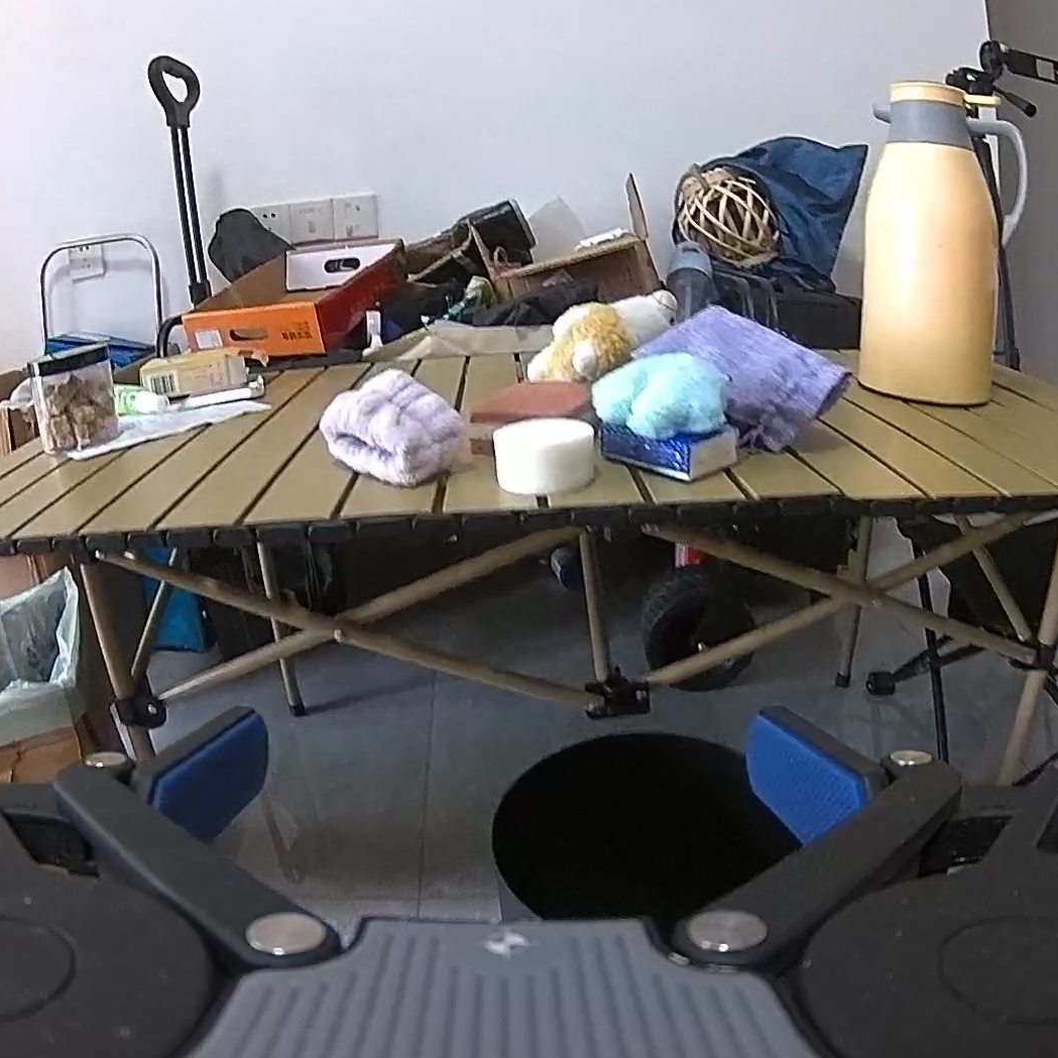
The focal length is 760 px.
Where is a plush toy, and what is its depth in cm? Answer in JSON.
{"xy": [601, 328], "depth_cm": 56.0}
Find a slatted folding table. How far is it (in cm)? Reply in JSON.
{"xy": [967, 459], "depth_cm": 48.1}
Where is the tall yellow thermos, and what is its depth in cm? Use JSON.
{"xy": [929, 257], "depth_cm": 58.9}
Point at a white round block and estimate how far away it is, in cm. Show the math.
Position in the image: (544, 454)
Opposite edges: (495, 464), (599, 452)
Apparent size = √((599 - 495)² + (464 - 452)²) = 105 px
Actual size ≈ 6.3 cm
Depth = focal length × actual size / apparent size = 760 × 6.3 / 105 = 45.6 cm
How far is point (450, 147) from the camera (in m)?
1.343
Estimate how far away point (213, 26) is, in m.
1.208
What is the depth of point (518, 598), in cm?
139.8
